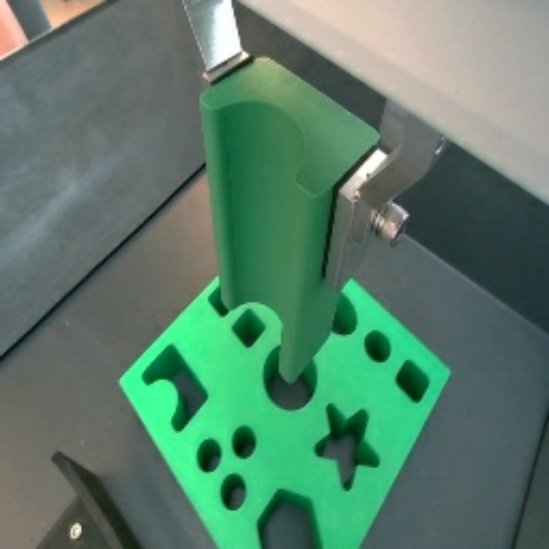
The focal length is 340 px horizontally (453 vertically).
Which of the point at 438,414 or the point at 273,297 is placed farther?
the point at 438,414

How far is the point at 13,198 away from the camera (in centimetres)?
39.6

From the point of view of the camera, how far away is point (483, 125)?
6.4 cm

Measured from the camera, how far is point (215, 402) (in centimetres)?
31.0

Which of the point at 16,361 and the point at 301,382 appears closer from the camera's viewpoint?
the point at 301,382

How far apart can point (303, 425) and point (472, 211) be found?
0.274 meters

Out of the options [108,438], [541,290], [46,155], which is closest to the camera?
[108,438]

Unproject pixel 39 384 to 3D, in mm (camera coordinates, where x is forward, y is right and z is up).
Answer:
(373, -257, -93)

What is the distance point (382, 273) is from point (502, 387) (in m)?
0.158

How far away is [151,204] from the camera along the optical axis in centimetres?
47.4

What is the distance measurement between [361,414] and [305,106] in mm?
249

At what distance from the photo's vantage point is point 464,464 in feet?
1.076

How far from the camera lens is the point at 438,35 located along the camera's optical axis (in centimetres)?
6.3

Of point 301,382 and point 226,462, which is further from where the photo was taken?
point 301,382

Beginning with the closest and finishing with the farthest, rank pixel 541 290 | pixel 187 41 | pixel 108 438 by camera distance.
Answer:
pixel 108 438 → pixel 541 290 → pixel 187 41

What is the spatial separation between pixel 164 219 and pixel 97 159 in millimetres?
102

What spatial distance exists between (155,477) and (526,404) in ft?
1.278

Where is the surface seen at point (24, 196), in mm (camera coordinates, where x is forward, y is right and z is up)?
(401, -295, 71)

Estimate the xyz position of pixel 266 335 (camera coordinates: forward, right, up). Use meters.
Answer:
(0.339, -0.001, -0.047)

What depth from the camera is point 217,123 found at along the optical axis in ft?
0.423

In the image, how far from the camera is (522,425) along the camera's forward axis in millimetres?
343

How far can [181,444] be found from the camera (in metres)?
0.294

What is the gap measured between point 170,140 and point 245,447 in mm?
344
